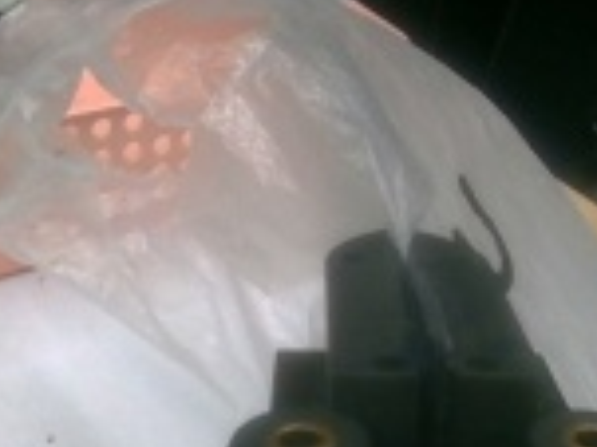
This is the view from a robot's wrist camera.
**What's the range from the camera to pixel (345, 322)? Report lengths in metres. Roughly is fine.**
0.09 m

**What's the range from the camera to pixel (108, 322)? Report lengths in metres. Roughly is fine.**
0.38 m

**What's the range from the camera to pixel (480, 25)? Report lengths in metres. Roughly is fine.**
1.45 m

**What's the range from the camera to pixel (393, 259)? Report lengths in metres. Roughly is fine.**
0.11 m

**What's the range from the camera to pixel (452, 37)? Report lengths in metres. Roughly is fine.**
1.46 m

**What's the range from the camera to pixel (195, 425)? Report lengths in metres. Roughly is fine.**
0.34 m

